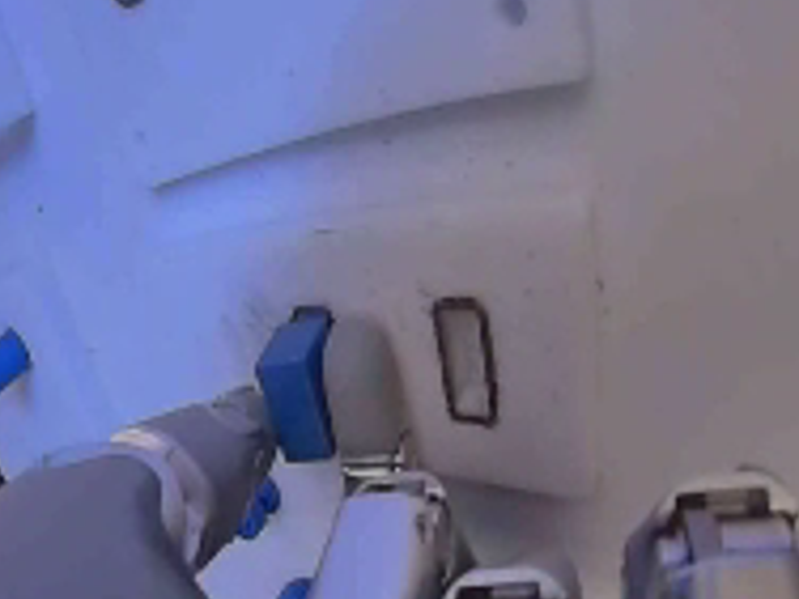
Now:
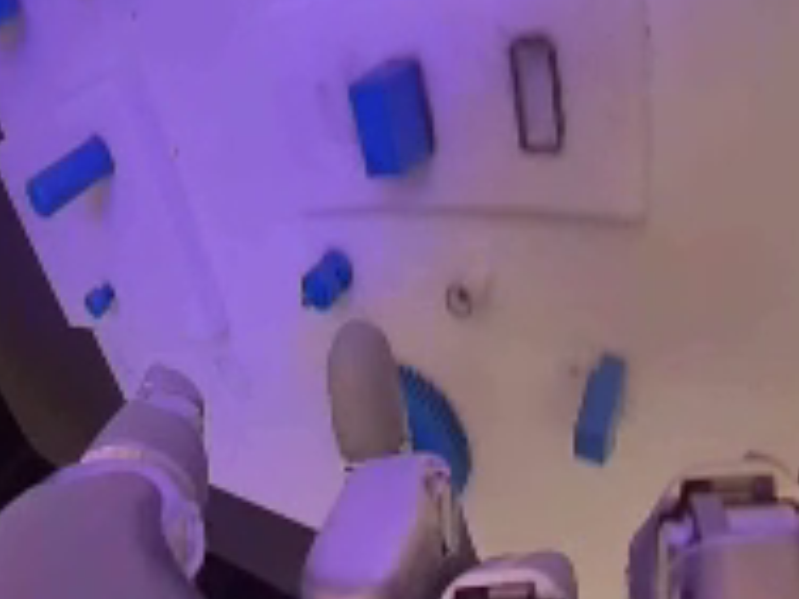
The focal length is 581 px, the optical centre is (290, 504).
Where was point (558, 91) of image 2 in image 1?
[490, 359]
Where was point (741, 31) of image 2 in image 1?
[717, 289]
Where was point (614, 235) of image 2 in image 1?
[558, 500]
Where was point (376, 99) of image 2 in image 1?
[277, 373]
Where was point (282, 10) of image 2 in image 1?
[183, 231]
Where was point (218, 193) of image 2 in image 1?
[138, 400]
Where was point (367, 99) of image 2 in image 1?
[268, 372]
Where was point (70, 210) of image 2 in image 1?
out of view
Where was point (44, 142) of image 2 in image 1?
out of view
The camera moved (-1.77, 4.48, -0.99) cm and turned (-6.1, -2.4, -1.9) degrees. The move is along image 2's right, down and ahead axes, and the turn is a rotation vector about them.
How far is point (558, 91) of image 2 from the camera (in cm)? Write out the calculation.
Match in image 1: (490, 359)
Lens distortion: too large to triangulate
Depth by eye: about 11.4 cm
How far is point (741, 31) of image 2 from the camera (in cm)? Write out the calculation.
Match in image 1: (717, 289)
Lens distortion: too large to triangulate
Depth by eye: about 8.4 cm
